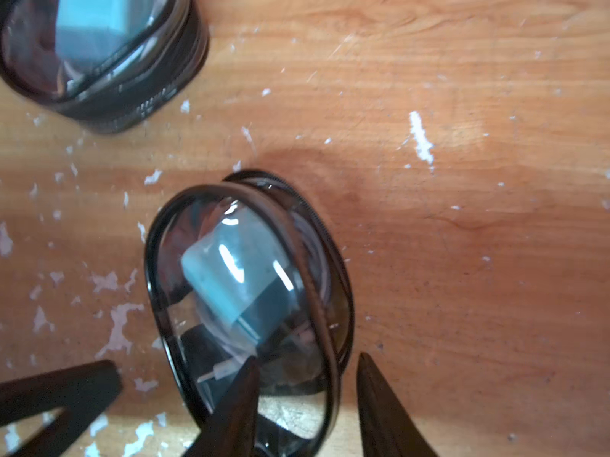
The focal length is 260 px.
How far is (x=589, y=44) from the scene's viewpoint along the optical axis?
13.0cm

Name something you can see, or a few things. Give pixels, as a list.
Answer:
- plug (228, 276)

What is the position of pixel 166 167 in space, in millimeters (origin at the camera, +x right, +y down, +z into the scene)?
(-83, -34, 154)

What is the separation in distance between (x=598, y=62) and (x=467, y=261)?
11.9 cm

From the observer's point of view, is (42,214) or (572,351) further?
(42,214)

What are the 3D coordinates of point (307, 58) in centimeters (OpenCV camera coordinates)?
(0.2, -9.5, 15.0)

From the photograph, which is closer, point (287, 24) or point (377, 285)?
point (377, 285)

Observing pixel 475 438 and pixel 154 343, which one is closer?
pixel 475 438

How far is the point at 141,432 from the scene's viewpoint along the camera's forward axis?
0.452 ft

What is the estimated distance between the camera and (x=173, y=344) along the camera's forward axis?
12.4 centimetres

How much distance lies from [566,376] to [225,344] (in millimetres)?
155

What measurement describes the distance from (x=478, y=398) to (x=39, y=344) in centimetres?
23.5

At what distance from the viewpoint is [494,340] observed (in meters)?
0.121

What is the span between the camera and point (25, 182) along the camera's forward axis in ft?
0.545

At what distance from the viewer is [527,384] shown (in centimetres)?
11.7

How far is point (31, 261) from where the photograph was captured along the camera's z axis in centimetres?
15.8

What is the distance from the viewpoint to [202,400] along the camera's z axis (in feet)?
0.399

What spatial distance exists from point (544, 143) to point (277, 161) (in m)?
0.139
